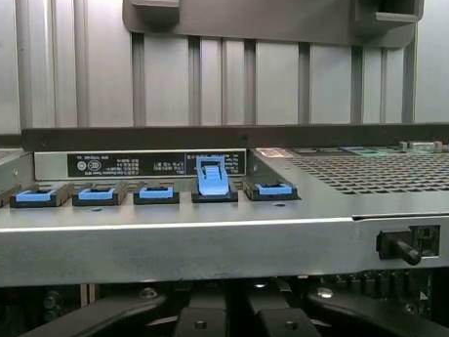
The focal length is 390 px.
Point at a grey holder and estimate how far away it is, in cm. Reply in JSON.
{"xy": [387, 0], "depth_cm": 25.7}
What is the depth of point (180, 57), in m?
0.272
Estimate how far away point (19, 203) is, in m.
0.126
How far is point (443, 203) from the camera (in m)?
0.125
